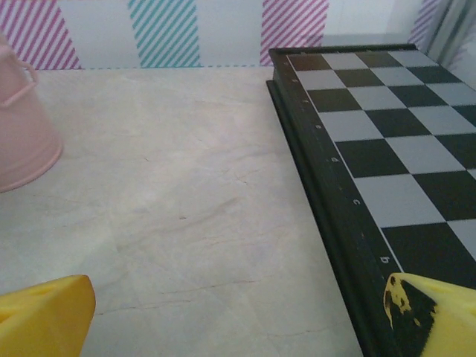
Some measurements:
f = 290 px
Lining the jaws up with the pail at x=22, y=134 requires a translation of one hundred sixty-nine millimetres left and four millimetres up.
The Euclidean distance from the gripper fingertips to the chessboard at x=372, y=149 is one hundred sixty-nine millimetres.
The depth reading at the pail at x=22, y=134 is two hundred twenty-eight millimetres.
